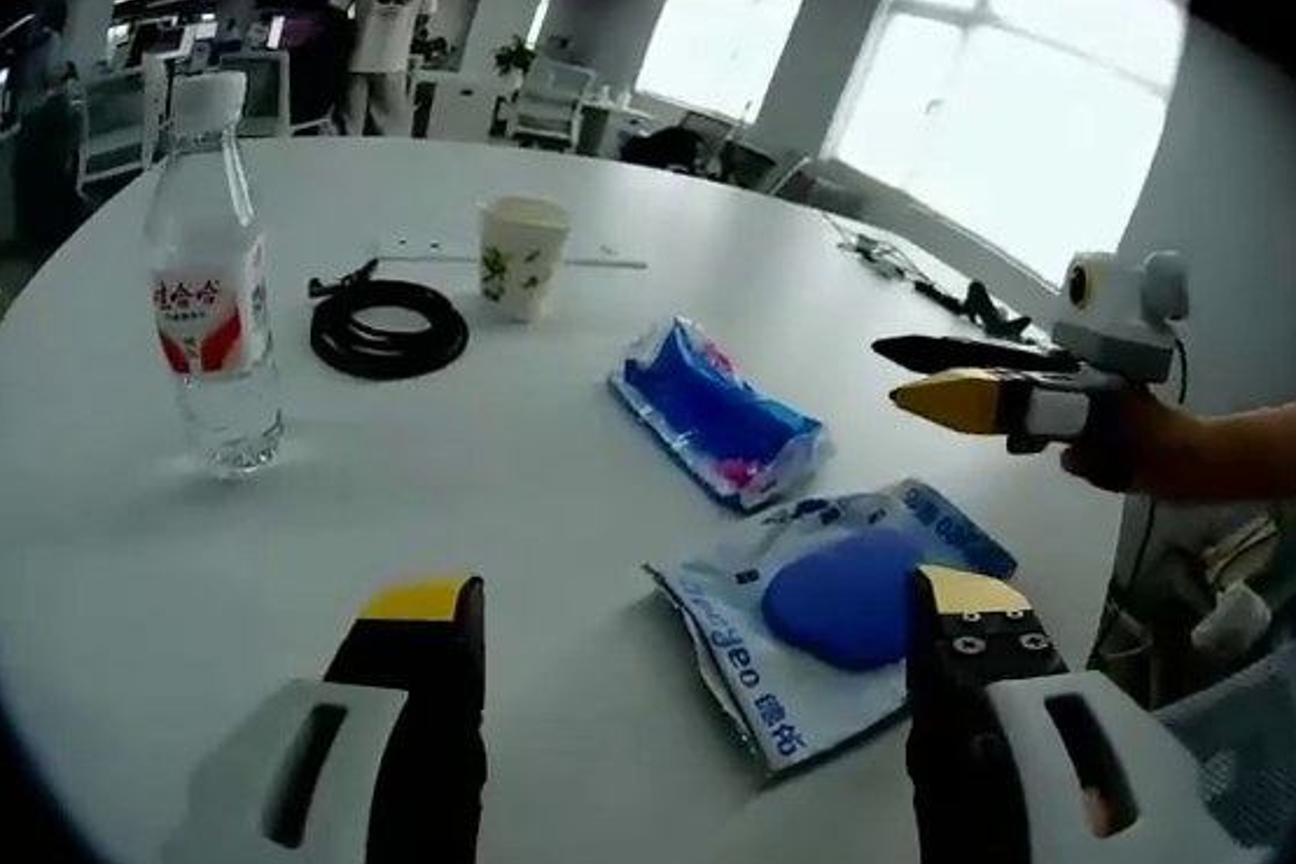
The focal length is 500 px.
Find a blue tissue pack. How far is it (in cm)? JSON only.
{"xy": [750, 449], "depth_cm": 28.8}
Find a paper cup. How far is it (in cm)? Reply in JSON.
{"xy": [526, 227], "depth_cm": 31.4}
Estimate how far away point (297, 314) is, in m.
0.27
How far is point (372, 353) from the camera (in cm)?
25.6
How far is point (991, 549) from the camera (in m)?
0.25
